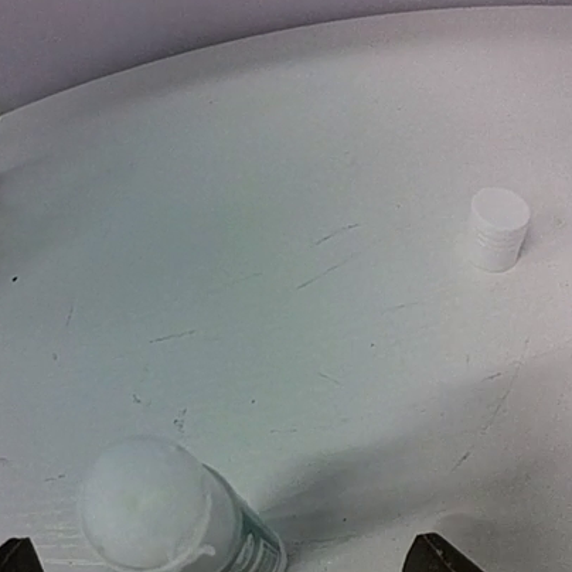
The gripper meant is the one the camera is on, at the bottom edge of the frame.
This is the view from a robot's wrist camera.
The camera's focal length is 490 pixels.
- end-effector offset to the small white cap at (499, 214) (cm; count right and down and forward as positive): [9, -6, 7]
